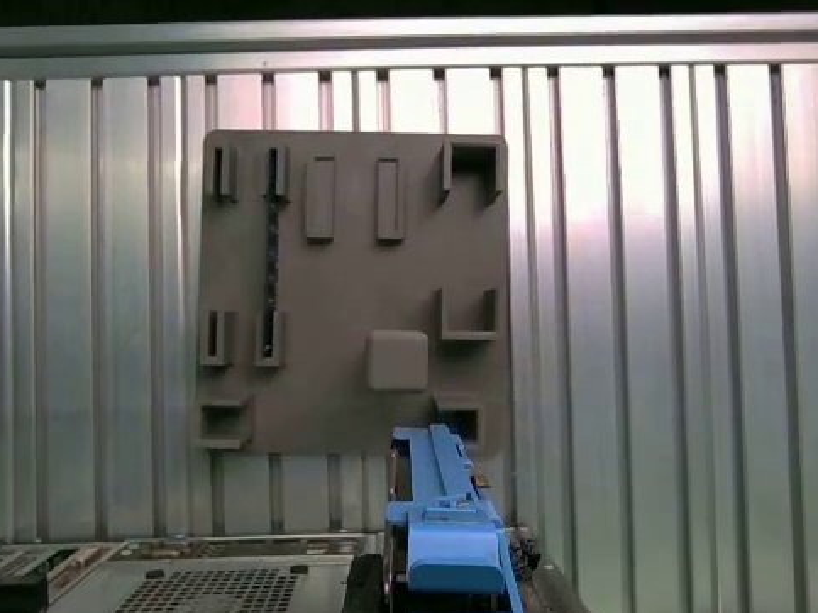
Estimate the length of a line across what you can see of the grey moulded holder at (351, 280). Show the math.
Actual size ≈ 21.4 cm
Edges: (351, 134), (351, 452)
Size in the image = 452 - 134 = 318 px
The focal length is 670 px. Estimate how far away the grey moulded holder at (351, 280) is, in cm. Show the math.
Distance = focal length * actual size / size in the image = 670 * 21.4 / 318 = 45.1 cm
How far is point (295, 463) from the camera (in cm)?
45.1
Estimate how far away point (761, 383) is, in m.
0.46
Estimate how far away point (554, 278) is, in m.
0.46
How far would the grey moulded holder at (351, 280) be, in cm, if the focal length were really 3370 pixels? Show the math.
Distance = focal length * actual size / size in the image = 3370 * 21.4 / 318 = 226.8 cm
